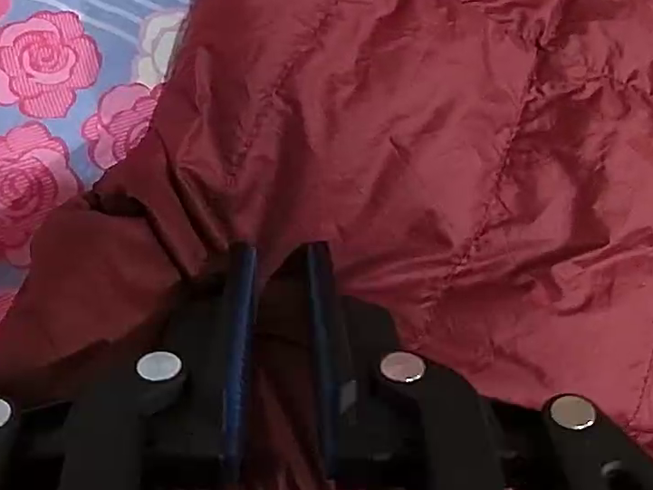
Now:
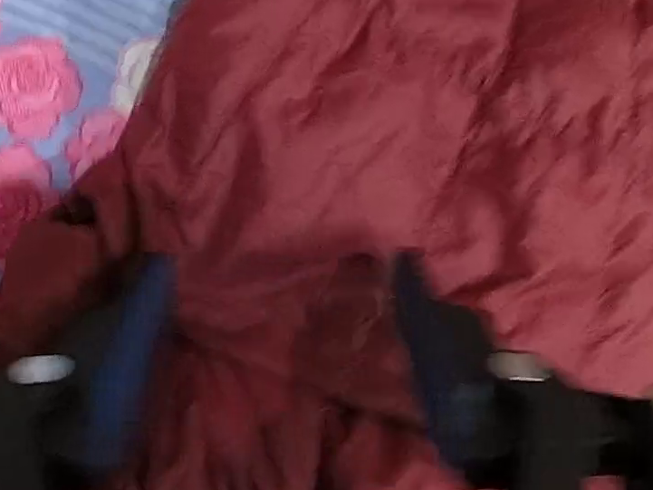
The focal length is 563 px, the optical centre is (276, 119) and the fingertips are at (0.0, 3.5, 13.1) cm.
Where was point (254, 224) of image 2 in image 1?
[305, 209]
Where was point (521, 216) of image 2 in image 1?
[590, 180]
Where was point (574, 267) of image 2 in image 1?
[648, 231]
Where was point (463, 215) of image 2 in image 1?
[529, 182]
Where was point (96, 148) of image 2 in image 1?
[117, 125]
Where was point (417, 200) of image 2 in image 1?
[479, 170]
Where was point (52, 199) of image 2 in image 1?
[69, 182]
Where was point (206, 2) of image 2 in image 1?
out of view
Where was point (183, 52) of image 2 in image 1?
[213, 27]
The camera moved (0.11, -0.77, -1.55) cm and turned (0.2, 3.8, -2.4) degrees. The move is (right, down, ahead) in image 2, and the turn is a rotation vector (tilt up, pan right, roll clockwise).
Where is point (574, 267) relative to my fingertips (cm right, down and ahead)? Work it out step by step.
Same point in image 1: (648, 231)
Lens distortion: too large to triangulate
Estimated depth ≈ 14.2 cm
Right of the camera ≈ 8.6 cm
Down from the camera ≈ 4.3 cm
From the fingertips = (right, down, depth) - fingertips = (8.6, 4.3, 14.2) - (0.0, 3.5, 13.1) = (8.6, 0.8, 1.1) cm
Between the fingers? no
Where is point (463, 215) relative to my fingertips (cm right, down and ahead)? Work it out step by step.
Same point in image 1: (529, 182)
Lens distortion: significant, but it mostly cancels in the depth
With the camera's turn undone = (529, 182) rotated by (-0.2, -3.8, 2.4) degrees = (483, 192)
Parallax in y = 192 - 215 = -23 px
Pixels from centre = 192 - 119 = 73 px
Depth = (focal length · move down - pixels from centre · move ahead) / parallax = (563 · (-0.77) - 73 · (-1.55)) / (-23) = (-433.51 - (-113.15)) / (-23) = -320.36 / (-23) = 13.9 cm
Right of the camera ≈ 4.9 cm
Down from the camera ≈ 2.5 cm
From the fingertips = (right, down, depth) - fingertips = (4.9, 2.5, 13.9) - (0.0, 3.5, 13.1) = (4.9, -1.0, 0.8) cm
Between the fingers? maybe
